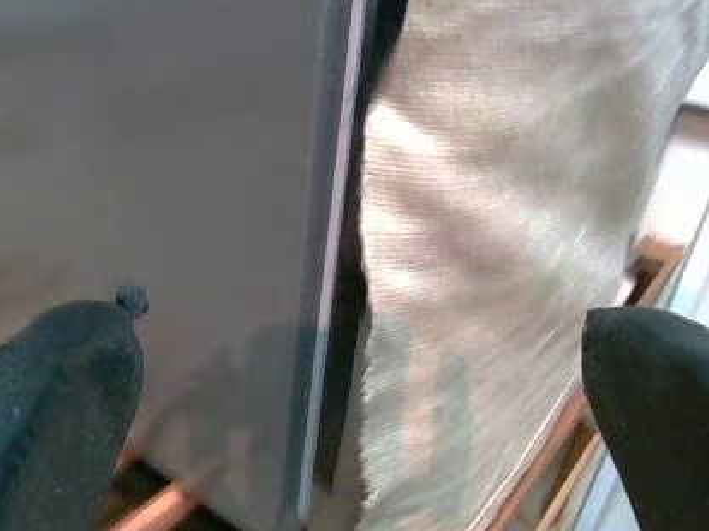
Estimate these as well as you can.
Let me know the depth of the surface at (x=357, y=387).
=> 22.4 cm
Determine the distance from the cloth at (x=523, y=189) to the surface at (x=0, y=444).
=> 18.7 cm
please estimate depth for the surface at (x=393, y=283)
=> 19.7 cm
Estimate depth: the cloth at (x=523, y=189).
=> 22.3 cm
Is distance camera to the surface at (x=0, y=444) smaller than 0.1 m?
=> yes
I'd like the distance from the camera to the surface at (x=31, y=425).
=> 6.4 cm
